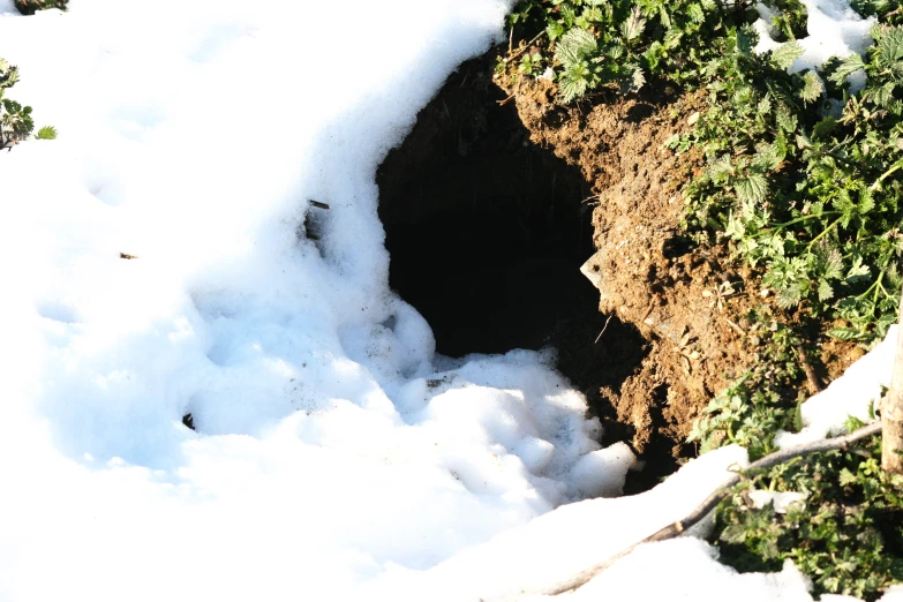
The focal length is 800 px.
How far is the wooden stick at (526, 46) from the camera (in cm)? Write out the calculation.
Edge pixels: (505, 64), (545, 28)
Actual span ≈ 27.8 cm
Span in pixels = √((545 - 505)² + (64 - 28)²) = 54 px
Distance = focal length × actual span / span in pixels = 800 × 27.8 / 54 = 411.9 cm
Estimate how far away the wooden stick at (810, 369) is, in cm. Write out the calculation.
Edge pixels: (799, 345), (817, 393)
Actual span ≈ 20.1 cm
Span in pixels = √((817 - 799)² + (393 - 345)²) = 51 px
Distance = focal length × actual span / span in pixels = 800 × 20.1 / 51 = 315.3 cm
